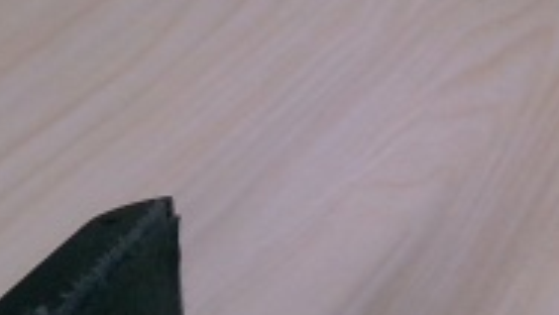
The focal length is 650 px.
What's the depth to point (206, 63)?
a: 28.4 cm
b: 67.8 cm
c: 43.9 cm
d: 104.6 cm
a
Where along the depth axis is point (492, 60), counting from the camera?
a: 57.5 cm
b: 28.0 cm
b
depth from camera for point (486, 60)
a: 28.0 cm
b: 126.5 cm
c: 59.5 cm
a
